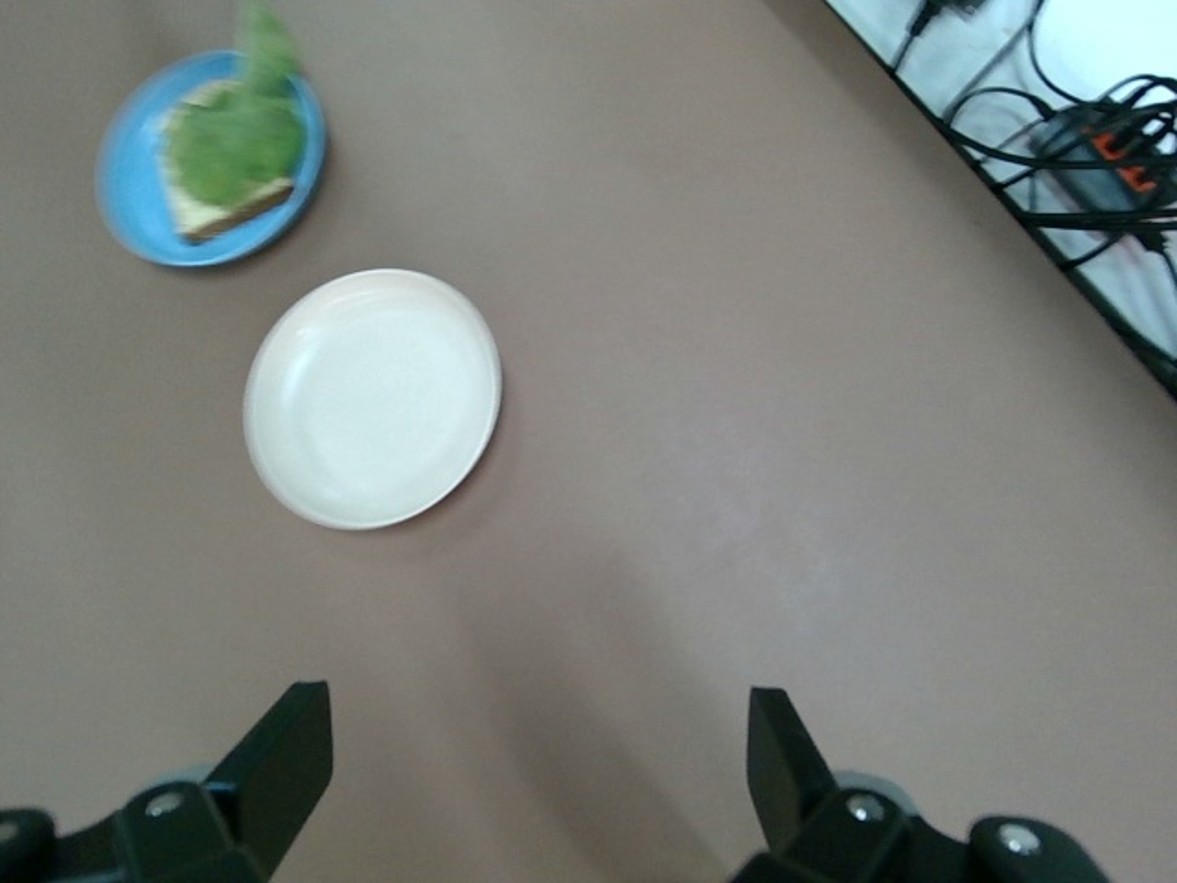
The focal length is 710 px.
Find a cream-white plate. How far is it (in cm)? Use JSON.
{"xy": [374, 390], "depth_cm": 54.8}
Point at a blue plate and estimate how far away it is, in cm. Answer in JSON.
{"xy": [129, 179], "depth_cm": 61.1}
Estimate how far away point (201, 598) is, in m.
0.542
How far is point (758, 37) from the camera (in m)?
0.563
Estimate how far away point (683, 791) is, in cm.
46.0
